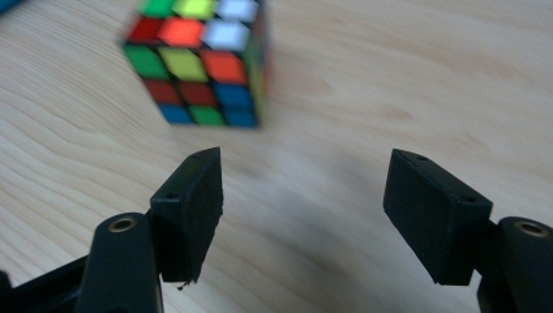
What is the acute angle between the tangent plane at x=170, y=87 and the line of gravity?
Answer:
about 1 degree
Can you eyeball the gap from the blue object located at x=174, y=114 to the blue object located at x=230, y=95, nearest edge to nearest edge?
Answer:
about 0.9 in
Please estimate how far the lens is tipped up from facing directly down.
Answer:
about 30 degrees
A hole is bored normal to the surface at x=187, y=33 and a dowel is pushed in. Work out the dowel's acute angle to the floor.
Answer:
about 89 degrees
